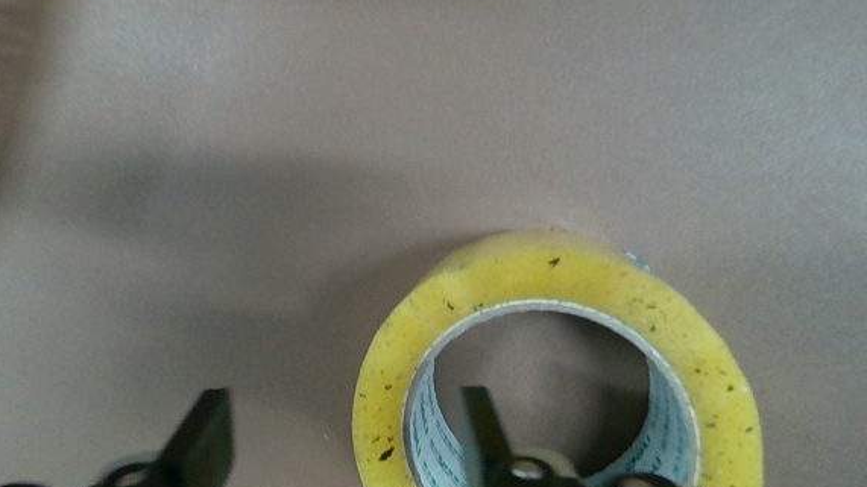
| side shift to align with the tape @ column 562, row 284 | 5.9 cm to the right. |
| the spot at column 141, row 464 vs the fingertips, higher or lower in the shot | Lower. |
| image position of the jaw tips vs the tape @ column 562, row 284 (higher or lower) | Lower. |
